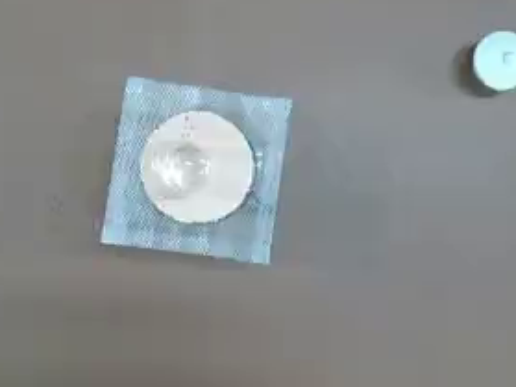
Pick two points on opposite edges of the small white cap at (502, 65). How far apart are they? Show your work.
True size ≈ 5.2 cm
Edges: (502, 32), (502, 91)
Size in pixels = 91 - 32 = 59 px
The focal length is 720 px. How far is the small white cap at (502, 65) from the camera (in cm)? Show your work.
Depth = focal length × true size / size in pixels = 720 × 5.2 / 59 = 63.5 cm
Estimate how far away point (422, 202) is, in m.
0.666
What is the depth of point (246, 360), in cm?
66.6
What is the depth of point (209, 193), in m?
0.531
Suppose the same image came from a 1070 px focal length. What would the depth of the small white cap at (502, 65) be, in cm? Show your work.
Depth = focal length × true size / size in pixels = 1070 × 5.2 / 59 = 94.3 cm
